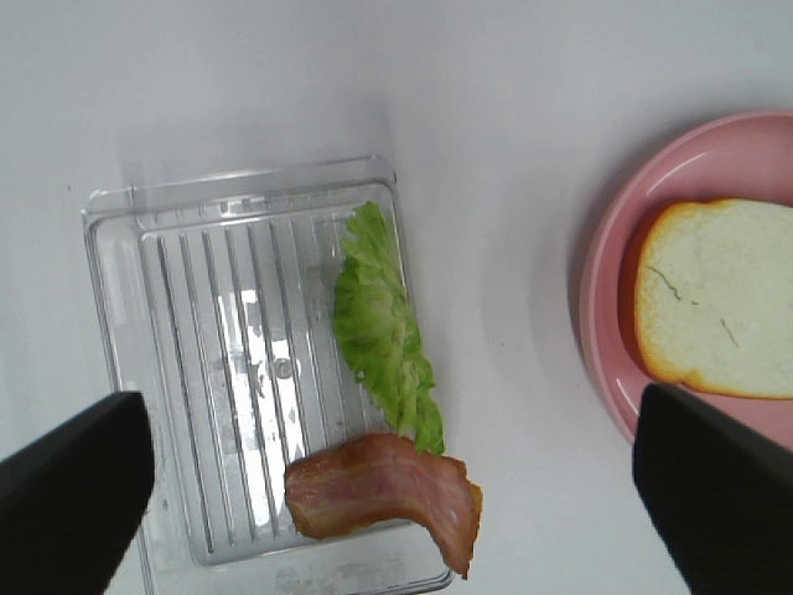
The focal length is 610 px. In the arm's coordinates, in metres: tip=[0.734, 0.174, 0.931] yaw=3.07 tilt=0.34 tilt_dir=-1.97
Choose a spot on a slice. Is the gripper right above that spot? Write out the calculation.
Slice: pixel (714, 272)
Spot straight below the gripper: (343, 315)
Error right in the picture ≈ 0.183 m
Error up in the picture ≈ 0.026 m
Picture right, in the arm's axes = (cos(yaw), sin(yaw)) = (cos(3.07), sin(3.07)) = (-0.997, 0.072)
Picture up, in the arm's axes = (-sin(yaw), cos(yaw)) = (-0.072, -0.997)
Move = error right × picture right + error up × picture up = 0.183 × (-0.997, 0.072) + 0.026 × (-0.072, -0.997) = (-0.184, -0.013) m
New position = tip + move = (0.734, 0.174) + (-0.184, -0.013) = (0.550, 0.161) m
Distance to move = √((-0.184)² + (-0.013)²) = 0.184 m
Lined up (within 0.02 m)? 0.184 ≥ 0.02, so no
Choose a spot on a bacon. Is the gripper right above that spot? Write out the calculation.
Bacon: pixel (369, 480)
Spot straight below the gripper: (343, 315)
Error right in the picture ≈ 0.015 m
Error up in the picture ≈ -0.084 m
Picture right, in the arm's axes = (cos(yaw), sin(yaw)) = (cos(3.07), sin(3.07)) = (-0.997, 0.072)
Picture up, in the arm's axes = (-sin(yaw), cos(yaw)) = (-0.072, -0.997)
Move = error right × picture right + error up × picture up = 0.015 × (-0.997, 0.072) + (-0.084) × (-0.072, -0.997) = (-0.009, 0.085) m
New position = tip + move = (0.734, 0.174) + (-0.009, 0.085) = (0.725, 0.259) m
Distance to move = √((-0.009)² + 0.085²) = 0.085 m
Lined up (within 0.02 m)? 0.085 ≥ 0.02, so no
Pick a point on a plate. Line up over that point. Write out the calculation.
Plate: pixel (736, 155)
Spot straight below the gripper: (343, 315)
Error right in the picture ≈ 0.205 m
Error up in the picture ≈ 0.087 m
Picture right, in the arm's axes = (cos(yaw), sin(yaw)) = (cos(3.07), sin(3.07)) = (-0.997, 0.072)
Picture up, in the arm's axes = (-sin(yaw), cos(yaw)) = (-0.072, -0.997)
Move = error right × picture right + error up × picture up = 0.205 × (-0.997, 0.072) + 0.087 × (-0.072, -0.997) = (-0.211, -0.072) m
New position = tip + move = (0.734, 0.174) + (-0.211, -0.072) = (0.523, 0.102) m
Distance to move = √((-0.211)² + (-0.072)²) = 0.223 m
Lined up before the move (within 0.02 m)? 0.223 ≥ 0.02, so no
